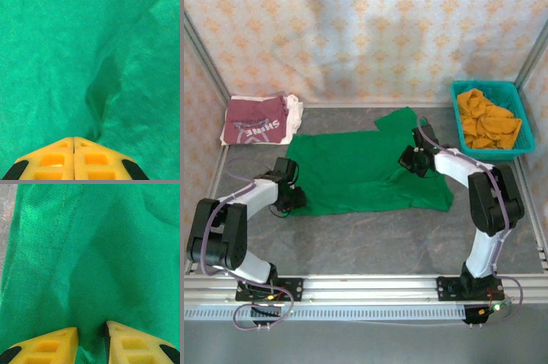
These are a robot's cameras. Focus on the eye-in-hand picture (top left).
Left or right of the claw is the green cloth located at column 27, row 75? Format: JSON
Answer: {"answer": "left"}
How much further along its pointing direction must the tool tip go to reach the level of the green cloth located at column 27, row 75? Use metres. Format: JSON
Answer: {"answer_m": 0.089}
